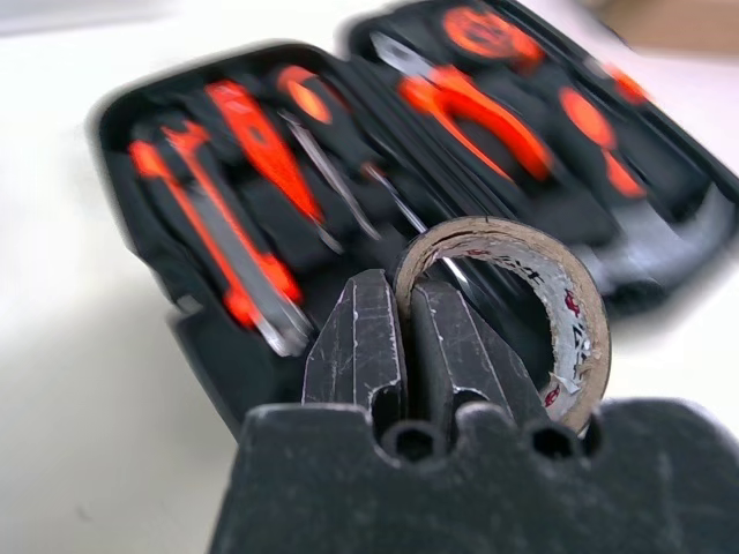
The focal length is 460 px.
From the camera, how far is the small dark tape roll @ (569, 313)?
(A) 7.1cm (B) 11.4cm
B
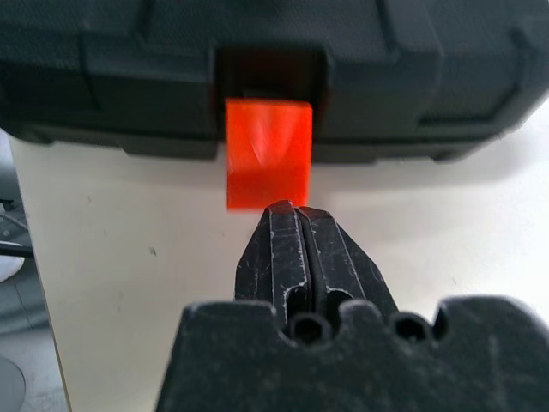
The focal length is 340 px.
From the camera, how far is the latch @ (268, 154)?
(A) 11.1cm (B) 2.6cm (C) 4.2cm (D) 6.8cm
A
